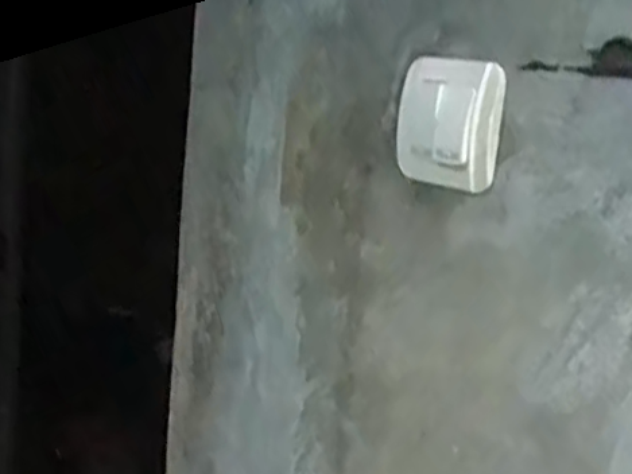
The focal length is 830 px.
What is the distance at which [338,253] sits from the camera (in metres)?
0.644

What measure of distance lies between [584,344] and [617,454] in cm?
6.2

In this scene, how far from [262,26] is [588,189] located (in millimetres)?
384

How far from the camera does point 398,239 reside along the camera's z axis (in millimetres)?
577

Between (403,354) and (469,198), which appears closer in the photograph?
(469,198)

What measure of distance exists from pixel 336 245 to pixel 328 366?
9.6cm

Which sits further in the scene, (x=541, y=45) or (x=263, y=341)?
(x=263, y=341)

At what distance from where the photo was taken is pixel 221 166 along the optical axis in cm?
79.9

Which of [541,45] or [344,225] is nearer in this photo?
[541,45]

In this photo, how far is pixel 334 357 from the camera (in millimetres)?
646

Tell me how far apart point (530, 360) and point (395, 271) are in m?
0.123

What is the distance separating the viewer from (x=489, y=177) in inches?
20.09

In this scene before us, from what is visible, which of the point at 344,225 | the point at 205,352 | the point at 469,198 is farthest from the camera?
the point at 205,352

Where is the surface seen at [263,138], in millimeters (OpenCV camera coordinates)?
(-46, -87, 733)

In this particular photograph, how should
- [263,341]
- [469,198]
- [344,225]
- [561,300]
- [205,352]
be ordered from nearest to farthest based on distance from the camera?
[561,300]
[469,198]
[344,225]
[263,341]
[205,352]

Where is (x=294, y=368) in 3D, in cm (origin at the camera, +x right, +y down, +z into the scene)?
(-1.8, 10.9, 69.1)

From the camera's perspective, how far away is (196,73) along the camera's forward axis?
0.852 meters

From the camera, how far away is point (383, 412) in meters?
0.600

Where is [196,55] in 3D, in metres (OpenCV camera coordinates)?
(-0.123, -0.186, 0.858)

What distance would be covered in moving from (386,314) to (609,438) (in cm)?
18.9

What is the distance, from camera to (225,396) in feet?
2.507

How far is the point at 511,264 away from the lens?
0.501 m

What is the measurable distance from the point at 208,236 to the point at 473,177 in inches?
14.65
